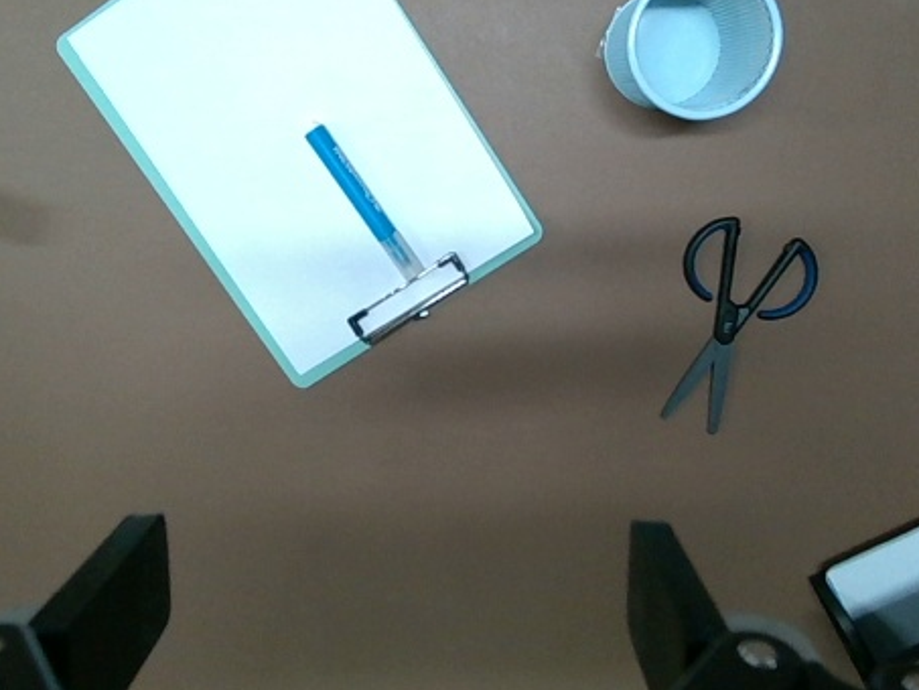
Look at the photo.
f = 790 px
Along the approach axis, how far is the blue marker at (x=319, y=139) ahead of the jaws?
Answer: 40.3cm
What side-to-side motion aligns the claw with the blue marker?
Answer: 8.2cm left
Seen from my wrist camera, is the blue marker above or below my line, and how far?
Answer: 9.6cm up
